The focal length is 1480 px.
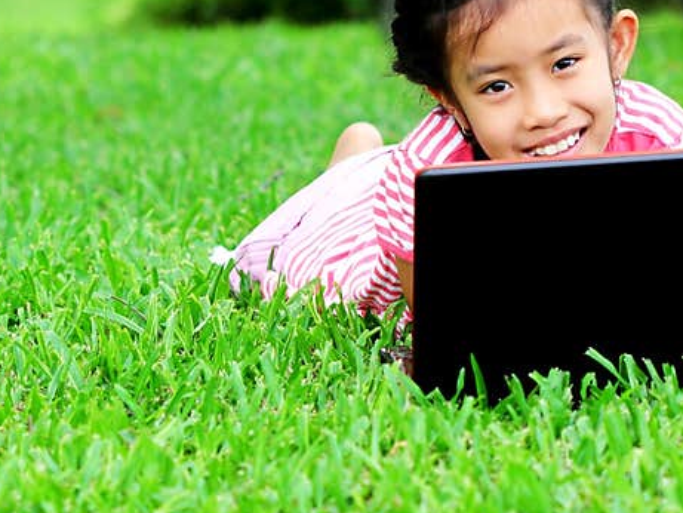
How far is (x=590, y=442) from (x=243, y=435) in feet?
1.73

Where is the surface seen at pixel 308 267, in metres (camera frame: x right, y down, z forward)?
(-0.07, 0.02, 3.01)

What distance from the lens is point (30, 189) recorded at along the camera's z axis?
3.99m

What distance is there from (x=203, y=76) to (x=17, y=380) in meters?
3.28

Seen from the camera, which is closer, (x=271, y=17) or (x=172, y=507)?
(x=172, y=507)

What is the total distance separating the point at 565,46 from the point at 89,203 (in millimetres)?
1737

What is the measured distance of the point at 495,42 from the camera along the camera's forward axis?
2.42 m

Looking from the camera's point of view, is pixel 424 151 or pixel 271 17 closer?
pixel 424 151

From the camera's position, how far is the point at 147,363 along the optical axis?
8.41ft

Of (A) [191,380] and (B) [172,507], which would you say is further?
(A) [191,380]

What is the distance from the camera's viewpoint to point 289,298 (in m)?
2.93

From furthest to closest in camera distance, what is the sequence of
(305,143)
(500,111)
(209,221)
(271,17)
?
(271,17), (305,143), (209,221), (500,111)

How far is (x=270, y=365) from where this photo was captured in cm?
253

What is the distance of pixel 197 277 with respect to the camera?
10.1 feet

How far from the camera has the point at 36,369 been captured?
8.59 feet

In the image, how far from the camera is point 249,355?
8.60ft

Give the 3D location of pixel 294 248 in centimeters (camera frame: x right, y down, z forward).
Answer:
(-10, -2, 313)

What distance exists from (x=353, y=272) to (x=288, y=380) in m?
0.43

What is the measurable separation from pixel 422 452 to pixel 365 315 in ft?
2.20

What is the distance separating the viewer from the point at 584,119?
2484 mm

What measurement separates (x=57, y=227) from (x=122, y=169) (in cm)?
71

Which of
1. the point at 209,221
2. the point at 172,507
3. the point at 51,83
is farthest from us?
the point at 51,83

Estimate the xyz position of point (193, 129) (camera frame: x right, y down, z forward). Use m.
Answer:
(-0.47, -0.41, 4.73)
